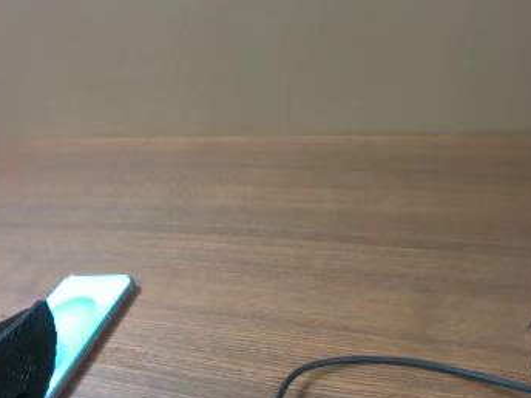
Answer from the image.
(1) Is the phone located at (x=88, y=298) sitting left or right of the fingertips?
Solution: Left
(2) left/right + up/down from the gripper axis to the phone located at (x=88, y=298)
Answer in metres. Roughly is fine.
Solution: Left by 0.17 metres / down by 0.20 metres
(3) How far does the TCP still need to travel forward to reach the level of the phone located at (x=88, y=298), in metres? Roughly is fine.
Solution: About 0.24 metres
